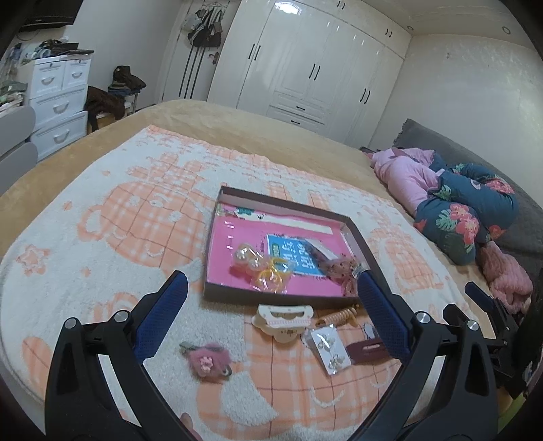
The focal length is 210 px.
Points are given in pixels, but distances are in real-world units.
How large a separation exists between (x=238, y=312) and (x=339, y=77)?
114.49 inches

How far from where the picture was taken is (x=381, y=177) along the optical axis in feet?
3.619

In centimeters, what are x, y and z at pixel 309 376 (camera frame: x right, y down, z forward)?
(4.4, 18.5, 18.6)

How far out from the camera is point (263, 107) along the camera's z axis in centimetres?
241.4

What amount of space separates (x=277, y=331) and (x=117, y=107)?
1.721 m

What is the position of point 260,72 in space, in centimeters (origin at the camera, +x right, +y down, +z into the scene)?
(-13.1, -176.8, 214.2)

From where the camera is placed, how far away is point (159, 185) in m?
0.378

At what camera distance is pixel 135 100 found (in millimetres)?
1695

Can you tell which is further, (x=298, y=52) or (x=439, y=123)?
(x=298, y=52)

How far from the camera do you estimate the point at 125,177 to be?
35.4 cm

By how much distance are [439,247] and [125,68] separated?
2884mm

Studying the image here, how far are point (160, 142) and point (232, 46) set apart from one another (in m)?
2.292

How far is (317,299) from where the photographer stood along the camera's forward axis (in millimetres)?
252

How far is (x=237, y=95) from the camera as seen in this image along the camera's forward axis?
2.292 meters

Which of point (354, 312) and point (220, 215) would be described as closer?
point (354, 312)

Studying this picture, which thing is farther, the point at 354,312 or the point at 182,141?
the point at 182,141

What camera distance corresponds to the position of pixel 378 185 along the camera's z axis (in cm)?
102.0

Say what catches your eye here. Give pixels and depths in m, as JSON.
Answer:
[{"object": "pink fuzzy clip", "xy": [207, 361], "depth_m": 0.147}, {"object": "earring card", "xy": [328, 349], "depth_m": 0.211}]
